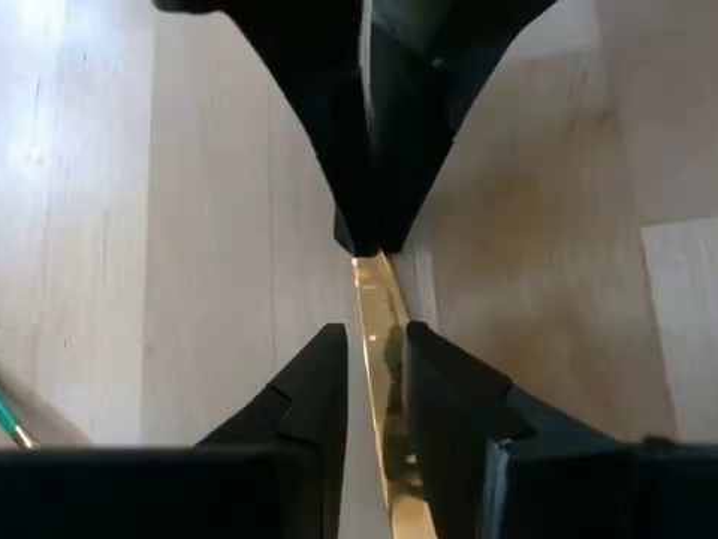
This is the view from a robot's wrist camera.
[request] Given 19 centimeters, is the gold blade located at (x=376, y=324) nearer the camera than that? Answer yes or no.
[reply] yes
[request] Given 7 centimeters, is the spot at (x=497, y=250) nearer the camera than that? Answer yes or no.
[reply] no
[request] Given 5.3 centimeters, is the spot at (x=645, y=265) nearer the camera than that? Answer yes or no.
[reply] no
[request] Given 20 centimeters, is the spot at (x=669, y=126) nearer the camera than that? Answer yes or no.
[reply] yes
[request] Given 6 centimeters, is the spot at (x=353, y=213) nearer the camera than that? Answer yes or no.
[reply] no
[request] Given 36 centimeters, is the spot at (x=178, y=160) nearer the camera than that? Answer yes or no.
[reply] yes
